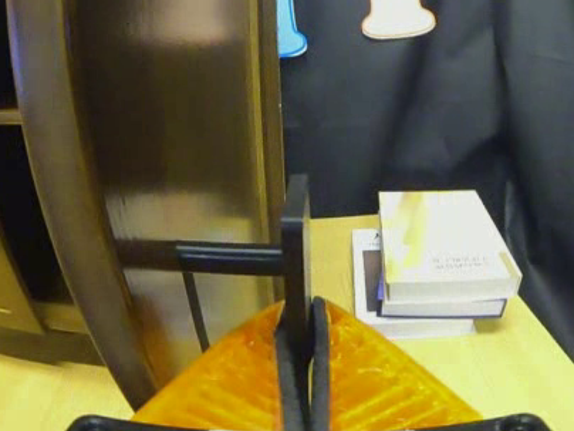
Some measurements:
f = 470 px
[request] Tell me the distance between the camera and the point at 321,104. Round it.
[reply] It's roughly 11 inches from the lens.
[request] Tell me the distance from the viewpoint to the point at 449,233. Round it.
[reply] Depth: 6 inches.
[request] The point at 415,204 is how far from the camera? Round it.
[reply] Estimated at 7 inches.
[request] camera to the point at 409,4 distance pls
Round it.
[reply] I'd say 10 inches.
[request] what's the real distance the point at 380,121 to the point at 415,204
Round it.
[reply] They're about 5 inches apart.
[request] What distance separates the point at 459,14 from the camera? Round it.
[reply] The depth is 10 inches.
